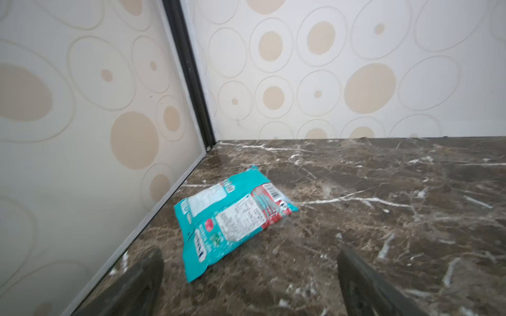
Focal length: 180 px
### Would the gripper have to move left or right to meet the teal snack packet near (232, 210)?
left

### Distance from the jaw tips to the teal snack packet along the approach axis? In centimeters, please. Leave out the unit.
13.6

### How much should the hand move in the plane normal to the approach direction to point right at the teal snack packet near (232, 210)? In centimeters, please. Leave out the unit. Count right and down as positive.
(-2.6, 9.2)

